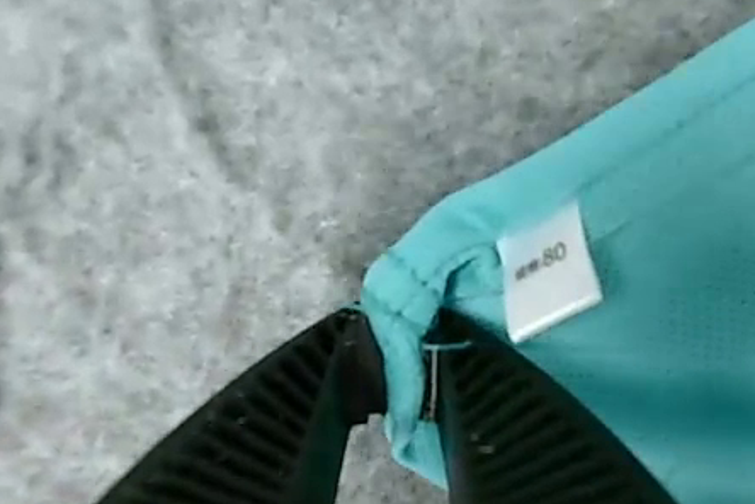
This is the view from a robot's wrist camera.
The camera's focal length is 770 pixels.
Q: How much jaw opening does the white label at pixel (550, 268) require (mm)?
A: 13 millimeters
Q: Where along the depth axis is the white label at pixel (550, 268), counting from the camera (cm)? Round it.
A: About 11 centimeters.
